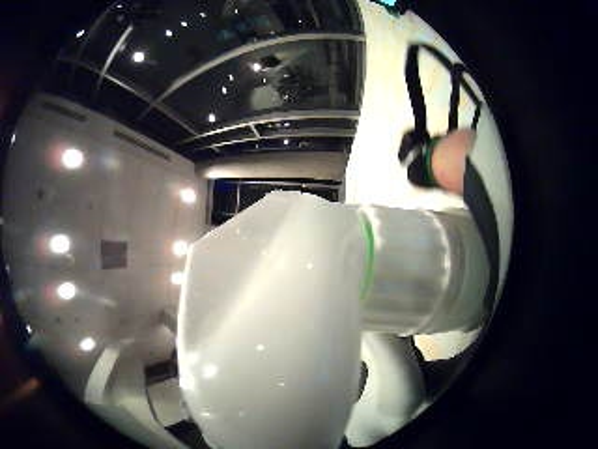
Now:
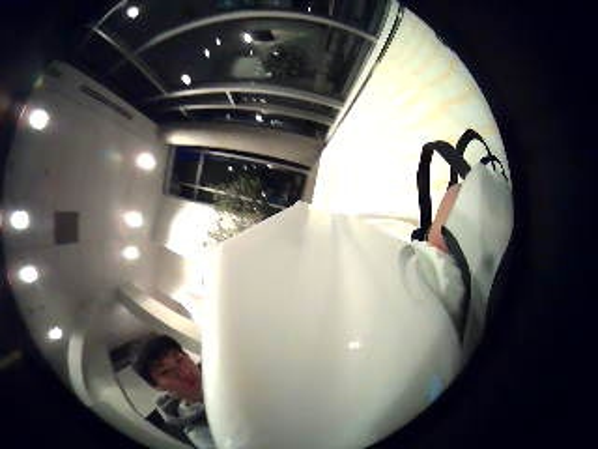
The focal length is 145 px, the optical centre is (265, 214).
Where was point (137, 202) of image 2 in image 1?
[182, 233]
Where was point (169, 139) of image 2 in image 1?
[206, 174]
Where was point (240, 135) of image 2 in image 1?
[270, 163]
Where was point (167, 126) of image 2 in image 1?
[203, 163]
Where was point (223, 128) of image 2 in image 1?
[253, 158]
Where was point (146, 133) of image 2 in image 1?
[185, 171]
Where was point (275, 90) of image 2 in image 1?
[294, 115]
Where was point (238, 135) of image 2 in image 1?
[268, 163]
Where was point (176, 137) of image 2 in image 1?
[212, 172]
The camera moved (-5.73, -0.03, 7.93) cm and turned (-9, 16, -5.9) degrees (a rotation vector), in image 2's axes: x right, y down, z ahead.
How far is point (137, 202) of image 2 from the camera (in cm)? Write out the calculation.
Same point in image 1: (182, 233)
Lens distortion: too large to triangulate
Estimated depth ≈ 258.0 cm
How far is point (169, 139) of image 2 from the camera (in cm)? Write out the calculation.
Same point in image 1: (206, 174)
Lens distortion: too large to triangulate
Estimated depth ≈ 264.3 cm
